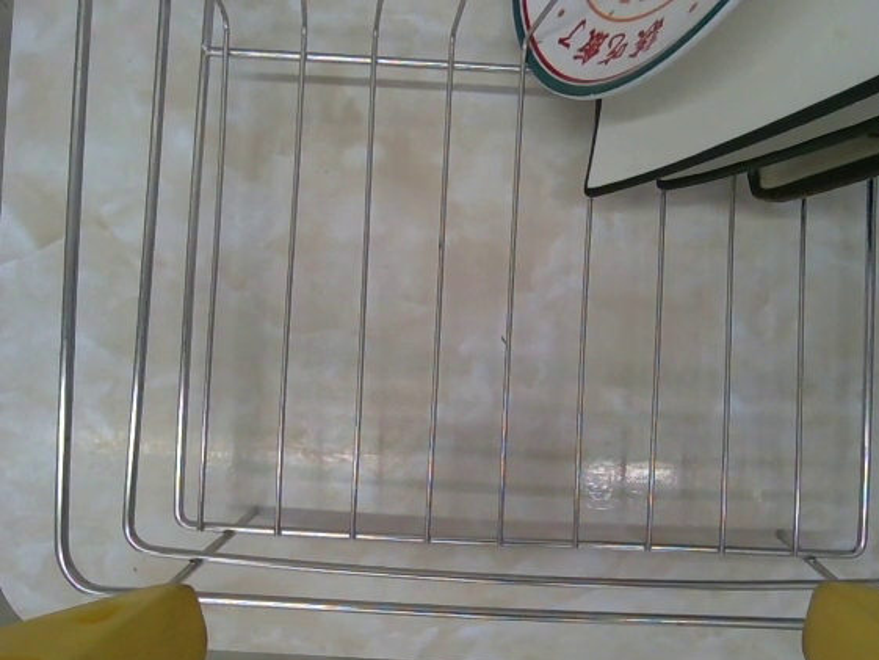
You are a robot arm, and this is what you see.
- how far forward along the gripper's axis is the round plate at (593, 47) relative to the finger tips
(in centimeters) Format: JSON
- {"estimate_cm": 19}
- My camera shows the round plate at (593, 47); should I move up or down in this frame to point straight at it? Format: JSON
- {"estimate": "up"}
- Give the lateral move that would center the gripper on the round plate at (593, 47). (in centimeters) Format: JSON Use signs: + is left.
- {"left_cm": -3}
